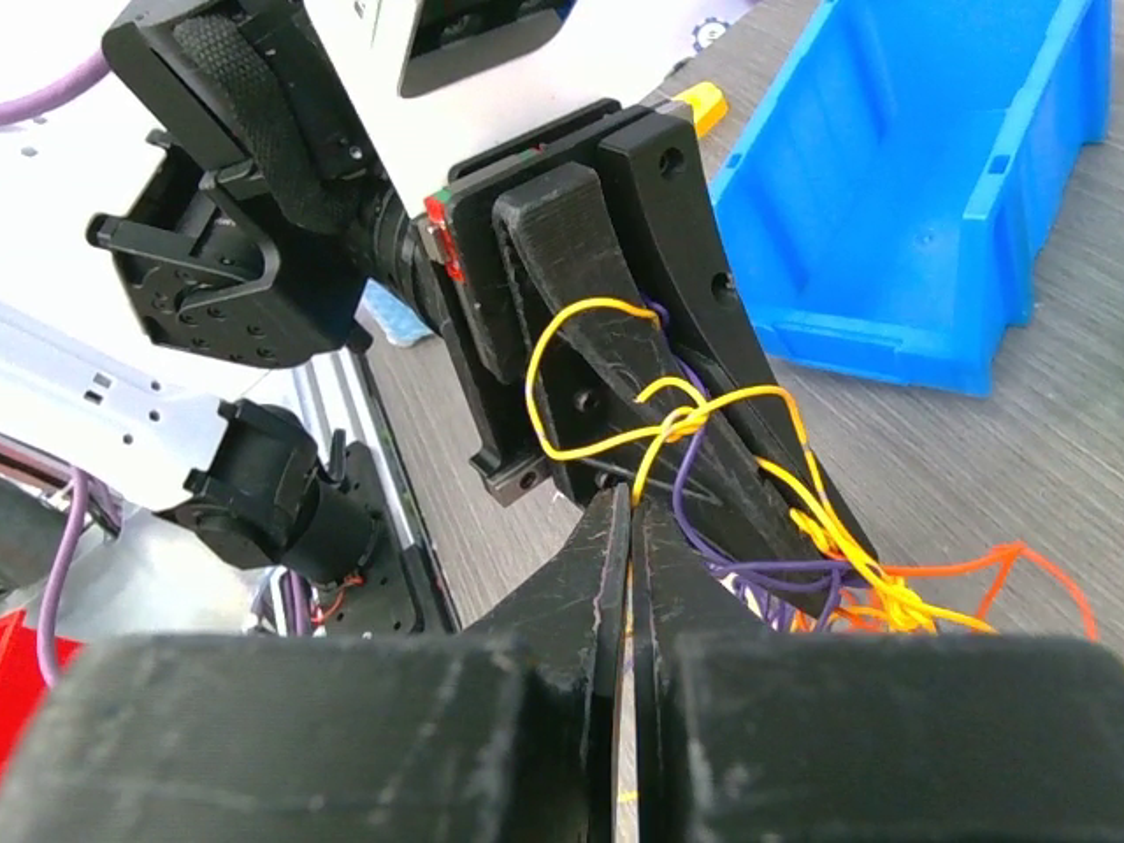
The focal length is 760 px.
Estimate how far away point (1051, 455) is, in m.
0.364
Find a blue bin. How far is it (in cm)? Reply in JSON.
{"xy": [933, 106], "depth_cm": 50.6}
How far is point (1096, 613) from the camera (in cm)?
32.2
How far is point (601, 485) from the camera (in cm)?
21.0
